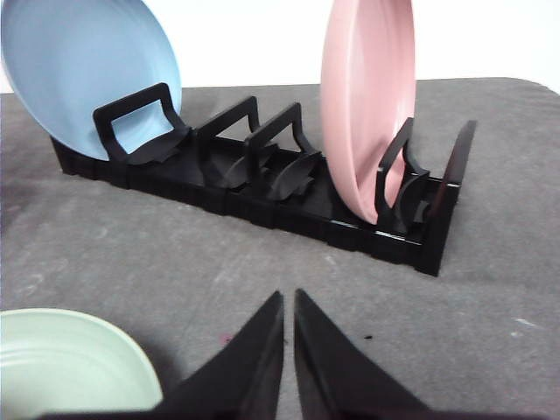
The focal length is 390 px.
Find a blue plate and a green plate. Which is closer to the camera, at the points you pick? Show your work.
Blue plate: pixel (76, 56), depth ~ 41.0 cm
Green plate: pixel (66, 360), depth ~ 22.9 cm
Comparison: 22.9 < 41.0
Closer: green plate
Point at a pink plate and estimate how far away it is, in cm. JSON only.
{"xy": [368, 80], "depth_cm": 33.6}
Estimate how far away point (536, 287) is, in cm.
28.7
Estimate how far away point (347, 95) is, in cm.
22.8
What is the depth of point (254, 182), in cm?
34.6
